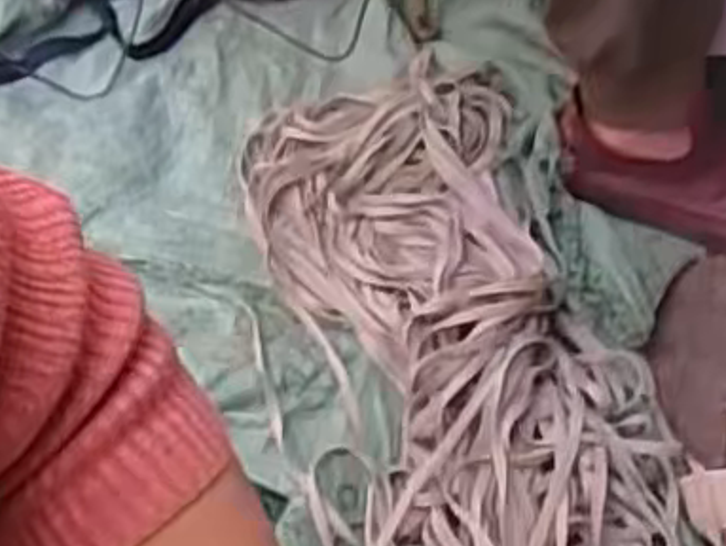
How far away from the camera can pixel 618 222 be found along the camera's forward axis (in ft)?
3.099

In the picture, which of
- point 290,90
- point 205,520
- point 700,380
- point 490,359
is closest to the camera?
point 205,520

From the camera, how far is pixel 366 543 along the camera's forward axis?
2.680 feet

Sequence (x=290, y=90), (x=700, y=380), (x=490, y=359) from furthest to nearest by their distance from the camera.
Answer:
(x=290, y=90)
(x=700, y=380)
(x=490, y=359)

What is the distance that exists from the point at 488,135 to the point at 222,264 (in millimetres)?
230

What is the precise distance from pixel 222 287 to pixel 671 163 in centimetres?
35.3

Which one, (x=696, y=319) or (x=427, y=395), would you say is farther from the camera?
(x=696, y=319)

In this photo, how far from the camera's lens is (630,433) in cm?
81.1

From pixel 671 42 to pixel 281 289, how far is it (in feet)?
1.122

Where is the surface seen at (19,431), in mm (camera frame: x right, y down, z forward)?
(-81, 37, 291)

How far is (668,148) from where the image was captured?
890 mm

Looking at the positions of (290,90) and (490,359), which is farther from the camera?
(290,90)

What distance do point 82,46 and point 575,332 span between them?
19.02 inches

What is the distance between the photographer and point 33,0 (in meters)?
1.046

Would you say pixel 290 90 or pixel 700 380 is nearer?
pixel 700 380

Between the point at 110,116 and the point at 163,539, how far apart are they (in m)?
0.781

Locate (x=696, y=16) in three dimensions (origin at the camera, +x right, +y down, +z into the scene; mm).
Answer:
(231, -178, 834)

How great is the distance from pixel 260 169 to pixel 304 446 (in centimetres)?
23.2

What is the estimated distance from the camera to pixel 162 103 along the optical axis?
102.2cm

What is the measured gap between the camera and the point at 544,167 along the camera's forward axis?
3.014 ft

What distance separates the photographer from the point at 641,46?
840 mm

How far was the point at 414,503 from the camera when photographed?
0.821 m

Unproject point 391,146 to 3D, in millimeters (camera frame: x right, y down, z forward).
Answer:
(22, -98, 951)
